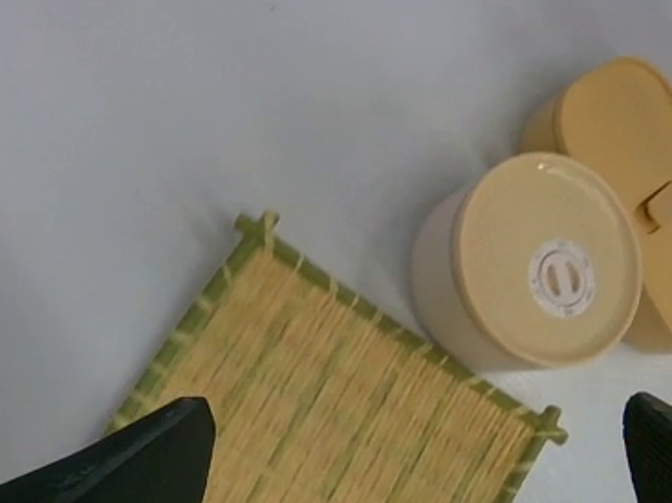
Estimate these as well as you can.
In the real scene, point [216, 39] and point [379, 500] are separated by 270 millimeters, point to point.
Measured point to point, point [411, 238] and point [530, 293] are 88 millimeters apart.
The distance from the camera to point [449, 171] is 443 millimeters.
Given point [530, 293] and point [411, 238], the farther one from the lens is point [411, 238].
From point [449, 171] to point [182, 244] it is 167 millimeters.
